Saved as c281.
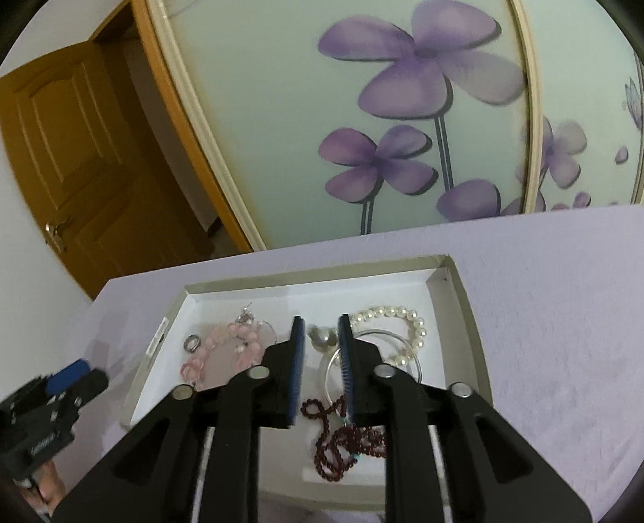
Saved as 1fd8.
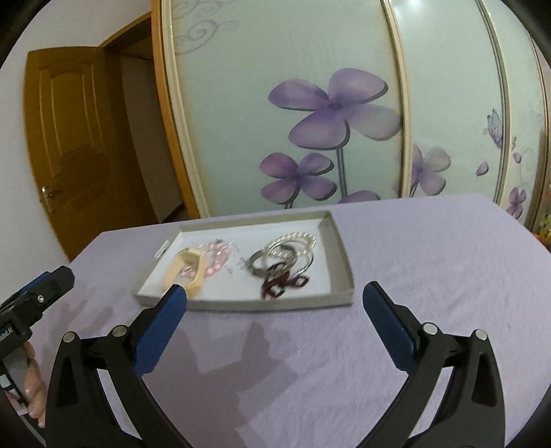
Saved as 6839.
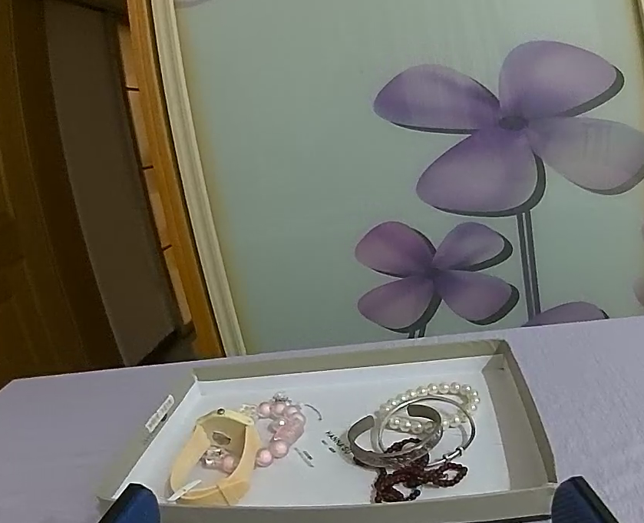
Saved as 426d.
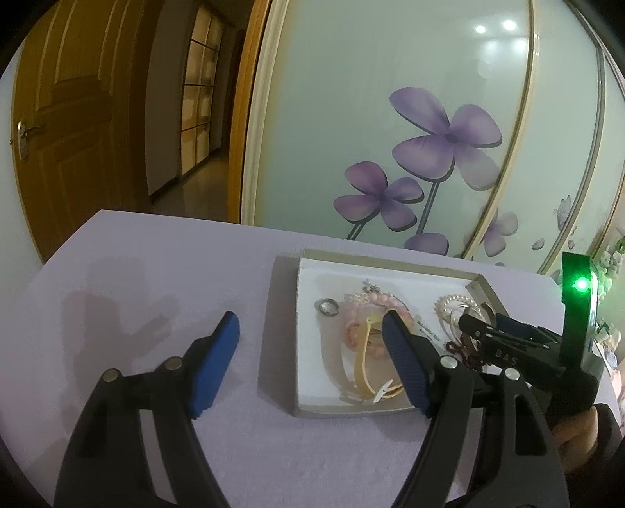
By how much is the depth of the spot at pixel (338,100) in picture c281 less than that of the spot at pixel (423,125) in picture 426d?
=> 0.085 m
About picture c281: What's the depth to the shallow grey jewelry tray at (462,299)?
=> 0.168 m
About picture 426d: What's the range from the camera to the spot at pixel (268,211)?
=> 0.705 m
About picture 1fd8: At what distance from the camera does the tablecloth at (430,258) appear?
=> 0.247 m
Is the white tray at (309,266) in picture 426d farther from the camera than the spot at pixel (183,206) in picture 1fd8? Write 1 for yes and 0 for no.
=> 0
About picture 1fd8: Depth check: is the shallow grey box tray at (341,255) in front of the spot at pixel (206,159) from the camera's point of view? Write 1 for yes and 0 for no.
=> 1
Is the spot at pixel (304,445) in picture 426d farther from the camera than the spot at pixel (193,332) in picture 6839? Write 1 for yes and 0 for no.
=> 0
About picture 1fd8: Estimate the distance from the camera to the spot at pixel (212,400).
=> 0.137 m
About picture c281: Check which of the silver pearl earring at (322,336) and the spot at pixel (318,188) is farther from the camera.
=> the spot at pixel (318,188)
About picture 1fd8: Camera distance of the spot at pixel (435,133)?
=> 0.635 m
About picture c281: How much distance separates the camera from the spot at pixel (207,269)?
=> 0.341 m
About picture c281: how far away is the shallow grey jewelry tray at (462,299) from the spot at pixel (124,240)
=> 1.565 m
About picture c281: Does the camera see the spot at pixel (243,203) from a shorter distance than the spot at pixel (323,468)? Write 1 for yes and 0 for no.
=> 0
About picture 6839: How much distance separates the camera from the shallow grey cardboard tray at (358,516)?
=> 0.229 m
